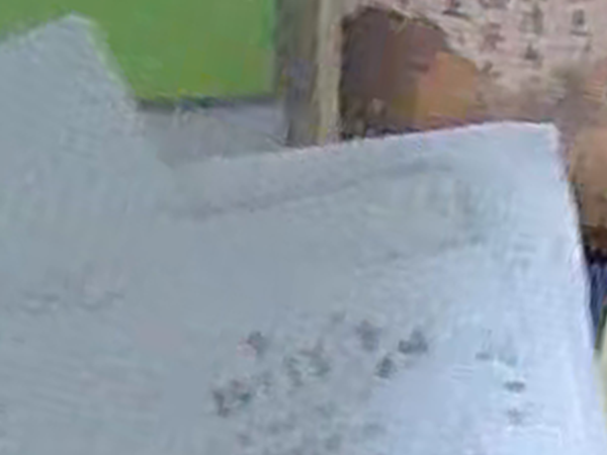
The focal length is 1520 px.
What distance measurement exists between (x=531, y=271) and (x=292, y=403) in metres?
0.051

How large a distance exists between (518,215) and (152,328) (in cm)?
7.1

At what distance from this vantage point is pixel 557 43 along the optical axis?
19.02 inches

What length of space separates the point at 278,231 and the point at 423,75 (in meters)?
0.209

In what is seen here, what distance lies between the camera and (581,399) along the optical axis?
285mm

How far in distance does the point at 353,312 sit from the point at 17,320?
0.195ft

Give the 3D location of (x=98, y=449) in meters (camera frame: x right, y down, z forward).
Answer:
(-0.036, 0.040, 0.283)

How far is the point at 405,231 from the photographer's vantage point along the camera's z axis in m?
0.286

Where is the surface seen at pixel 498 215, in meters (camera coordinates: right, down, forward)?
(0.037, -0.002, 0.288)

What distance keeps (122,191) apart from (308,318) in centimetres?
4.1

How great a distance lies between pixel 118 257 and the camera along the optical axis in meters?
0.283

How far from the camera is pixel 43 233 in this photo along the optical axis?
0.922 ft

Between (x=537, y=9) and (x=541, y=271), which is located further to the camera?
(x=537, y=9)

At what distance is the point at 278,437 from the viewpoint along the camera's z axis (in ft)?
0.937

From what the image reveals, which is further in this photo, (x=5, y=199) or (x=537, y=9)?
(x=537, y=9)

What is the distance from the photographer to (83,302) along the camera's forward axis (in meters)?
0.283

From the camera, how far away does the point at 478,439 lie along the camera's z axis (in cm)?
28.5

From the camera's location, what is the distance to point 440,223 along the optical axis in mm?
287

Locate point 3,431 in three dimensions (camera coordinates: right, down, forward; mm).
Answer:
(-52, 36, 281)
